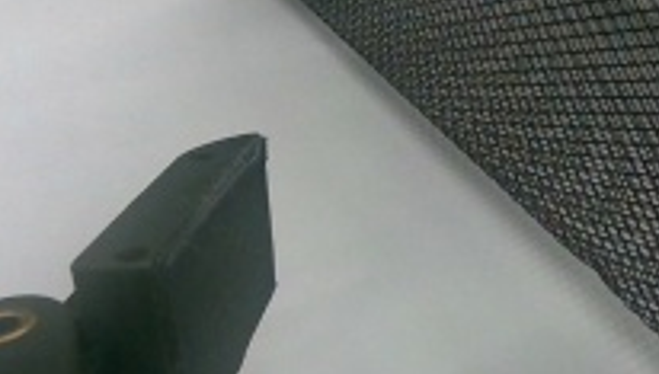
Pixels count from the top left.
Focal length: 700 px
In camera coordinates, pixel (391, 247) has a depth of 19.7 centimeters.
The z-distance from the camera to pixel (225, 113) is 24.3 centimeters.
From the viewpoint of this photo, pixel (359, 330) is 17.5 centimeters away.
